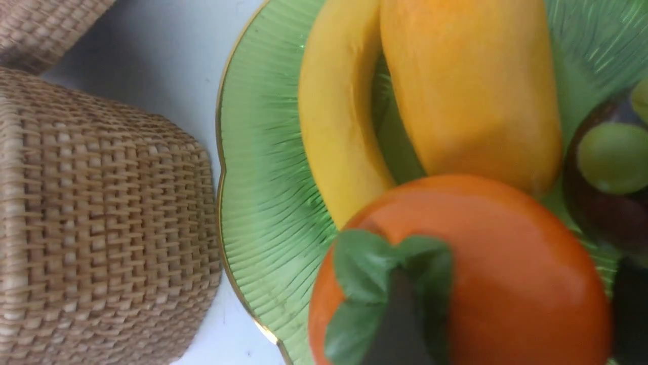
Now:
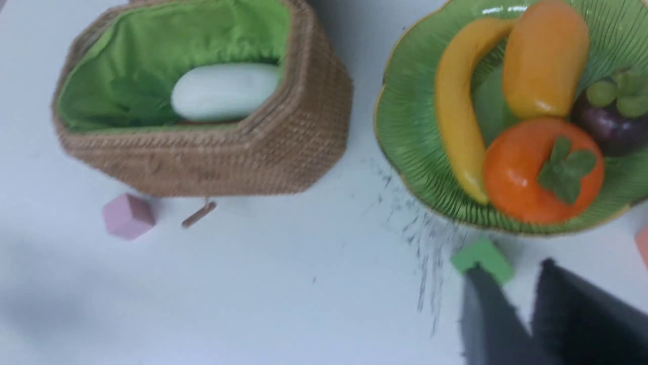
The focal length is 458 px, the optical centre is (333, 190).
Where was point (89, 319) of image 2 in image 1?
out of view
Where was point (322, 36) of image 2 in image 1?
[58, 143]
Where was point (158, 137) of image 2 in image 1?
out of view
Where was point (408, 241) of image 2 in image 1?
out of view
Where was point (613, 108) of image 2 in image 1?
out of view
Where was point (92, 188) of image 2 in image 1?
out of view
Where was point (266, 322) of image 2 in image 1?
out of view
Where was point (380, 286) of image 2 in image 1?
out of view
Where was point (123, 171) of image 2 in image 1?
out of view
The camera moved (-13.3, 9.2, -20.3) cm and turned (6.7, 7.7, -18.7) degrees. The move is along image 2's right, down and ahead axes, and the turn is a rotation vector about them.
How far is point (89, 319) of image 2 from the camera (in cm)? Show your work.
Same point in image 1: out of view, so can't triangulate
Estimated depth ≈ 50.9 cm
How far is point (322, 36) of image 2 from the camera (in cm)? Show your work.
Same point in image 1: (58, 143)
Lens distortion: small
Corrected for the turn = (58, 143) rotated by (-6.7, -7.7, 18.7) degrees = (-2, 92)
Disparity in x = -2 − 322 = -324 px
Pixels from centre = -2 − 333 = -335 px
Depth = (focal length × move right − pixels from centre × move ahead) / disparity = (458 × (-13.3) − (-335) × (-20.3)) / (-324) = (-6091.4 − 6800.5) / (-324) = -12891.9 / (-324) = 39.8 cm
